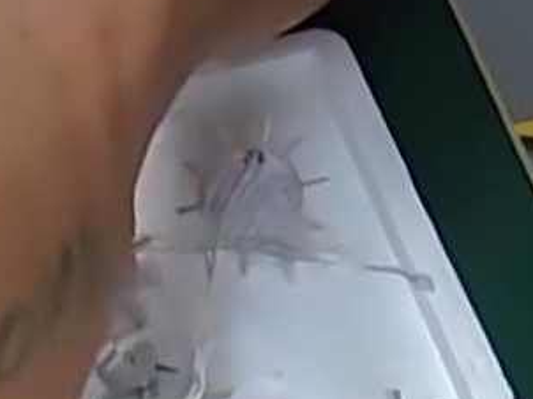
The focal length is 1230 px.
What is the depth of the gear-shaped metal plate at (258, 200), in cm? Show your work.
Edges: (215, 148), (289, 276)
True size: about 4.0 cm
Size in pixels = sqrt((289 - 215)^2 + (276 - 148)^2) = 148 px
Distance from the camera = focal length * true size / size in pixels = 1230 * 4.0 / 148 = 33.2 cm
